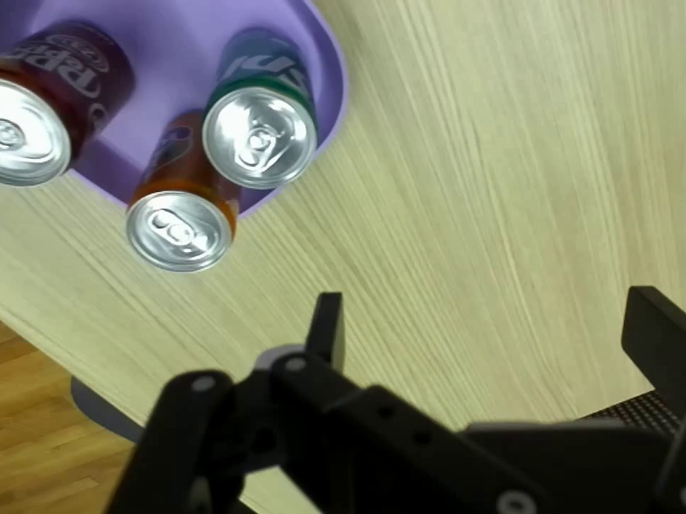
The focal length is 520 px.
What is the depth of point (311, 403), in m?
0.102
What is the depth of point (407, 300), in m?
0.478
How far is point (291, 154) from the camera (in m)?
0.262
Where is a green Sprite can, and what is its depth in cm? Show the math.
Pixel: (259, 122)
Endpoints: (211, 95), (315, 126)
Apparent size = √((315 − 211)² + (126 − 95)²) = 109 px
True size ≈ 5.1 cm
Depth = focal length × true size / apparent size = 520 × 5.1 / 109 = 24.3 cm
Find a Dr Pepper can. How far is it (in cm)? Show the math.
Pixel: (27, 106)
Endpoints: (9, 50), (72, 162)
Apparent size = √((72 − 9)² + (162 − 50)²) = 129 px
True size ≈ 6.0 cm
Depth = focal length × true size / apparent size = 520 × 6.0 / 129 = 24.2 cm
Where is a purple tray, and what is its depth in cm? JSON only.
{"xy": [173, 33], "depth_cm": 32.1}
